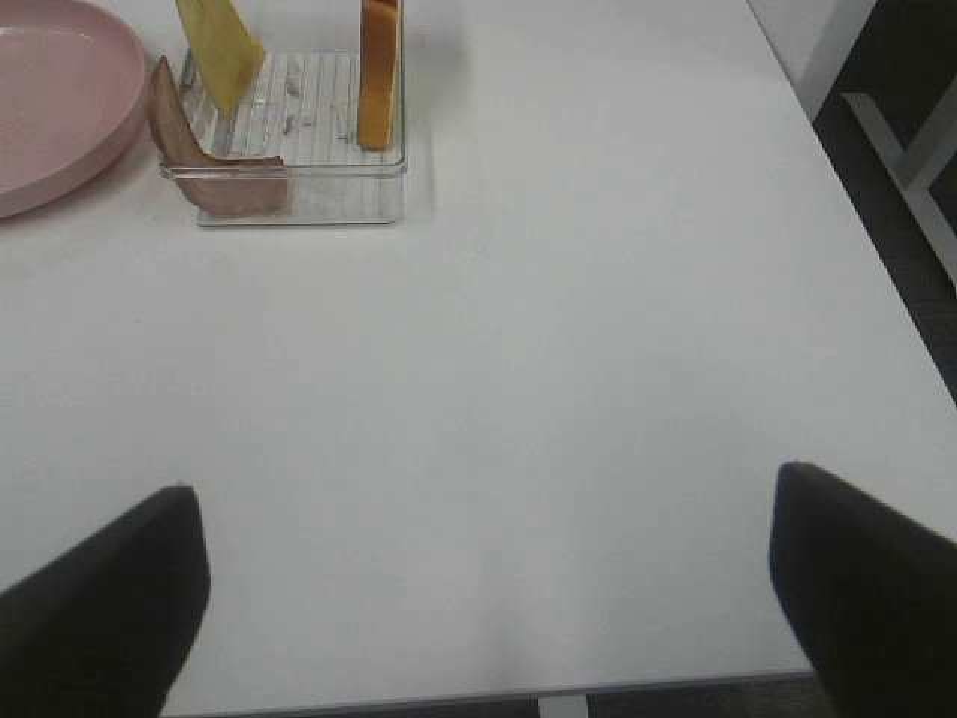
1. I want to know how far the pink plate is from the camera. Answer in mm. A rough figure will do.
504
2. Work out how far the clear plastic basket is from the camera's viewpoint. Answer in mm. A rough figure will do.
507
